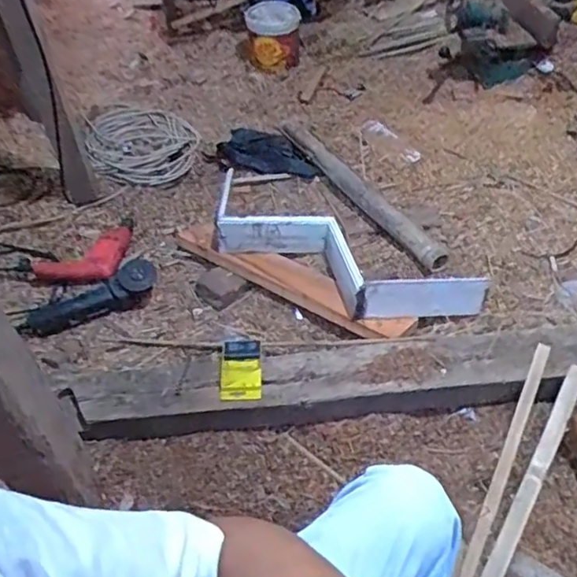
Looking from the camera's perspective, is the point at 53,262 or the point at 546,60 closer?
the point at 53,262

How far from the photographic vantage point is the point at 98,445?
1066mm

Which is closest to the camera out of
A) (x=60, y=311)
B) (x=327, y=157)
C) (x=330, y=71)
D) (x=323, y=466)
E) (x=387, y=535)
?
(x=387, y=535)

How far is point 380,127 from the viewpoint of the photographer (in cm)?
168.1

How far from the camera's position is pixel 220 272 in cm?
137.2

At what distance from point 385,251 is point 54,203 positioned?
834mm

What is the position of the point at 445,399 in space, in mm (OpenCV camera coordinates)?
(282, 200, 1080)

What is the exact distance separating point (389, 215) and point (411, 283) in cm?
29.3

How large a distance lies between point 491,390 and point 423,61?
3.898ft

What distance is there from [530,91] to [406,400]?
104.3 cm

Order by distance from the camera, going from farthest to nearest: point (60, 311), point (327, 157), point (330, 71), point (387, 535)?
point (330, 71) > point (327, 157) > point (60, 311) > point (387, 535)

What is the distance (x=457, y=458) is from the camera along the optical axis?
3.444 feet

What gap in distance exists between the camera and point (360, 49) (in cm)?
204.1

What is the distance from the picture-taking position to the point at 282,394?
105.6 centimetres

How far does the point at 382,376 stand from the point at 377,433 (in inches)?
4.21

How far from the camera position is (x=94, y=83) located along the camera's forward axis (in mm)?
2101

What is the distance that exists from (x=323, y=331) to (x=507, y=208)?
1.824 feet

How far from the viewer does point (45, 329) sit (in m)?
1.295

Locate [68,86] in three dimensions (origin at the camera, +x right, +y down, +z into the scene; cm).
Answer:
(-77.0, -70.6, 211.2)

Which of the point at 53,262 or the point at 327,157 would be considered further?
the point at 327,157

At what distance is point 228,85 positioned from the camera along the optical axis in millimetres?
2017

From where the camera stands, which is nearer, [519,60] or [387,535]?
[387,535]

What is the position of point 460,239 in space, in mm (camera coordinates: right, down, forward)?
(395, -112, 1382)
